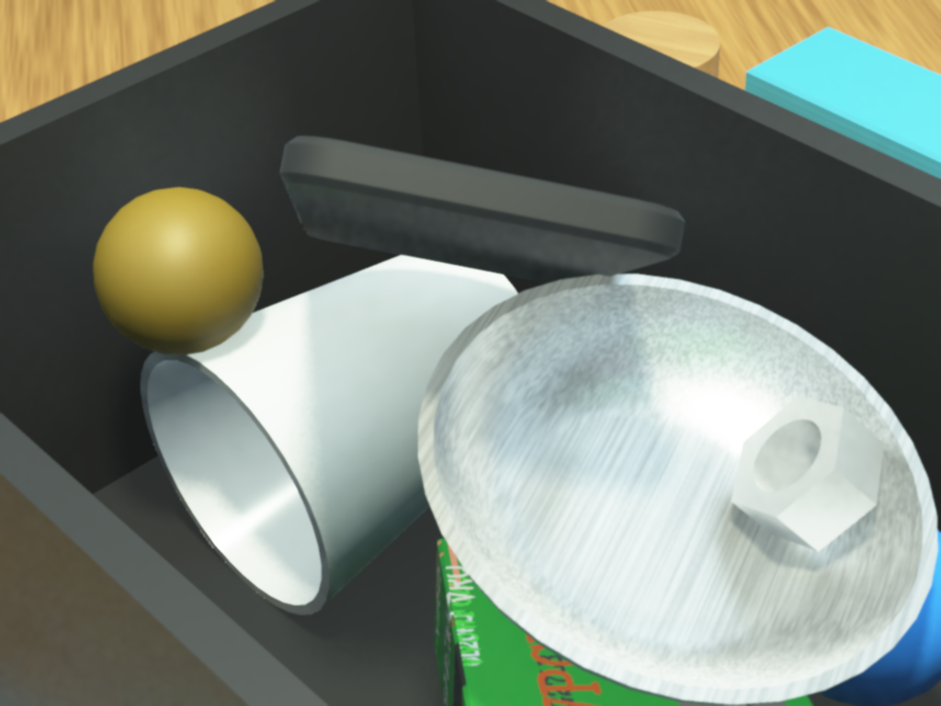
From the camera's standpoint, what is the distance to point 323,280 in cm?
50.7

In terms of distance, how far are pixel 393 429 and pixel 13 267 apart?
0.105 meters

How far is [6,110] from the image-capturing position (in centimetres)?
65.7

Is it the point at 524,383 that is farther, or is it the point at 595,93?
the point at 595,93

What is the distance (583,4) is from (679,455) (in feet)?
1.264

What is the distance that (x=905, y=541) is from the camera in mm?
331

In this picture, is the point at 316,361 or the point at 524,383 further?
the point at 316,361

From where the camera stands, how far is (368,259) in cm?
51.7

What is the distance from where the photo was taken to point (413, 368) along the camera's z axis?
0.419 metres

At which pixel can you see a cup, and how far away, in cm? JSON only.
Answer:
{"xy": [320, 419], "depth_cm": 40.0}

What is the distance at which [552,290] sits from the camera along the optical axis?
35.4 cm

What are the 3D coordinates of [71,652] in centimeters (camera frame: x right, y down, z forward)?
(-8.0, 6.0, 33.8)

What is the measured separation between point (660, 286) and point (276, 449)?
99mm

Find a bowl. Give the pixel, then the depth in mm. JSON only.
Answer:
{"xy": [637, 486], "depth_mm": 348}

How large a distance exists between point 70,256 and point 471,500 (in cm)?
15.8

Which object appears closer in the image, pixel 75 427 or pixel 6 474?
pixel 6 474

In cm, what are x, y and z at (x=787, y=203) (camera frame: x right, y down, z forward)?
(7.6, -3.6, 40.4)

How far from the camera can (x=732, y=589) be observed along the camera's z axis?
33.5 cm

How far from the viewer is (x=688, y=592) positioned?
33.3 centimetres
